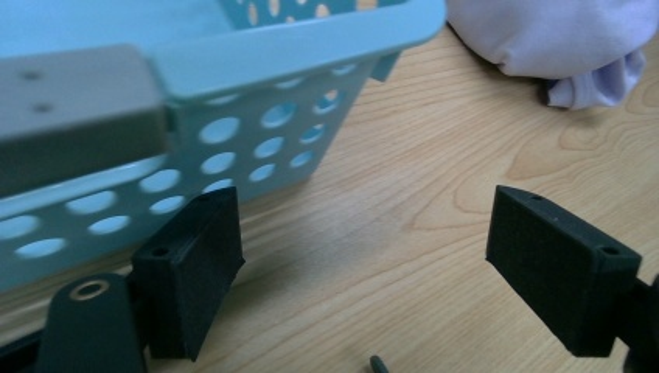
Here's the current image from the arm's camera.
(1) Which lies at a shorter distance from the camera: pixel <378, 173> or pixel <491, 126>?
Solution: pixel <378, 173>
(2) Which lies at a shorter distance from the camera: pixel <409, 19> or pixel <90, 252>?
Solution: pixel <409, 19>
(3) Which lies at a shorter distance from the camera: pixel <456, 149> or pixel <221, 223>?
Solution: pixel <221, 223>
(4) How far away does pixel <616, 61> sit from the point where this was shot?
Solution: 19.6 cm
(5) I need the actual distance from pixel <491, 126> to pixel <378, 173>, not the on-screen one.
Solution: 8.6 cm
